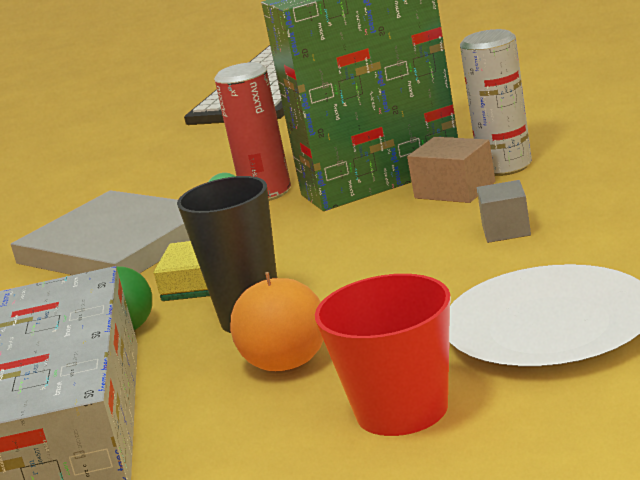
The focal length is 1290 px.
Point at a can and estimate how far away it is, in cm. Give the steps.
Position in the image: (253, 125)
Edge pixels: (228, 138), (278, 127)
Span in pixels = √((278 - 228)² + (138 - 127)²) = 51 px
True span ≈ 5.1 cm
Depth = focal length · true span / span in pixels = 1290 · 5.1 / 51 = 129.0 cm
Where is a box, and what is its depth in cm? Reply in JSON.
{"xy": [105, 235], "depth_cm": 124.2}
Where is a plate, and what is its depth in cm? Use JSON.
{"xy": [547, 315], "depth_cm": 96.9}
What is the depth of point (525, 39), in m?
1.671
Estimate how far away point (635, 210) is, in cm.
112.2
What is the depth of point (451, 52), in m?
1.680
